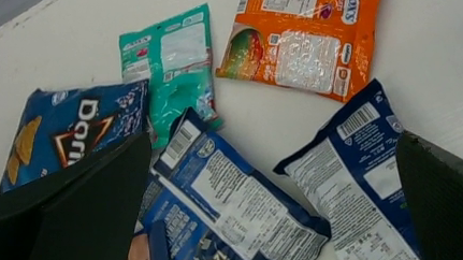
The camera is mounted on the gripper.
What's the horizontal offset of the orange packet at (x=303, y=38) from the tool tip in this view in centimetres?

3.2 right

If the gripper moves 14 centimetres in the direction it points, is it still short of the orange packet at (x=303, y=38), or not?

yes

